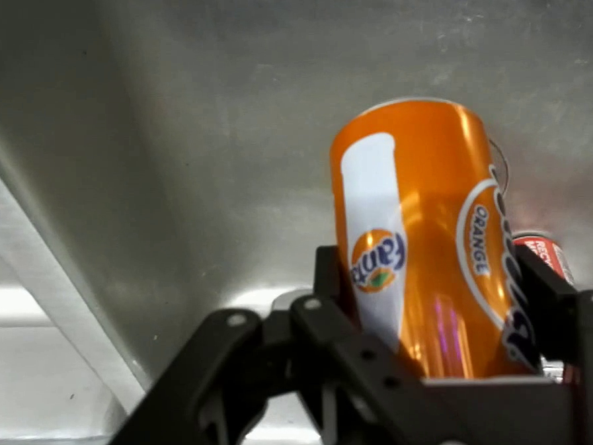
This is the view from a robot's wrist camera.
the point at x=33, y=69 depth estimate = 183 millimetres
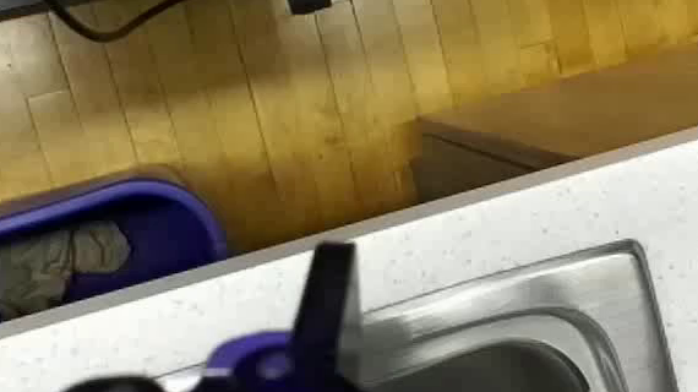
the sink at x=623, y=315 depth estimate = 488 millimetres
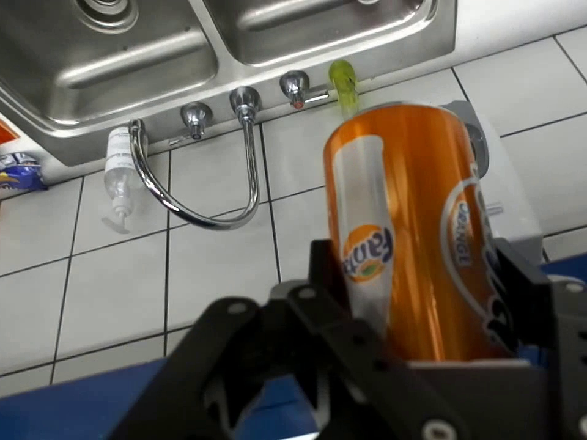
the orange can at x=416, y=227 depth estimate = 134 millimetres
